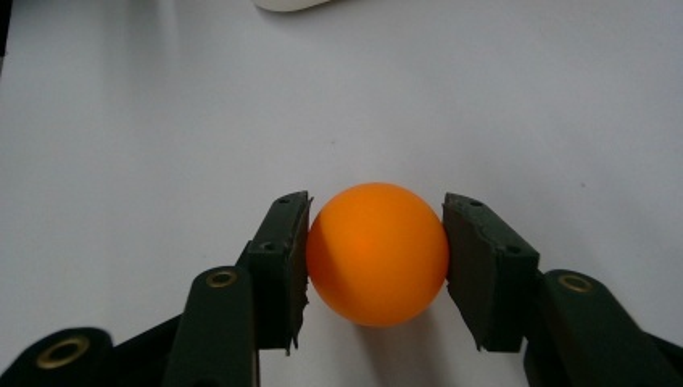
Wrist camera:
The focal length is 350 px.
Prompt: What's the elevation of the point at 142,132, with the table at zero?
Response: 0 millimetres

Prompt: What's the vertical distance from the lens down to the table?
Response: 133 millimetres

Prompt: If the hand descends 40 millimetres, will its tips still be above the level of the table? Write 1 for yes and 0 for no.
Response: 0

